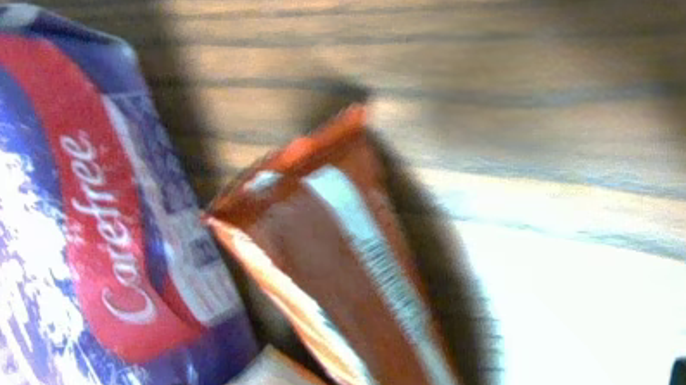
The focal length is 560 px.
Input: Is point (178, 130) nearer to the point the photo was taken from than point (626, 313)? Return a boolean.
Output: false
Input: Based on this photo, what's the distance between point (626, 313) and point (626, 372)?
Output: 1.7 cm
Input: In this image, is point (14, 47) over 8 cm away from the camera? Return a boolean.
Output: true
Input: What distance is there between point (14, 47) and point (560, 168)?
Output: 14.2 cm
Input: Checking: how far is point (135, 346) from my camera right now?
Output: 15.4 cm
Input: Q: distance between point (178, 130) and point (135, 346)?
Output: 7.1 cm
Input: Point (560, 168) — depth?
Output: 13.9 cm
Input: camera to point (626, 372) distance pls
Output: 14.0 cm
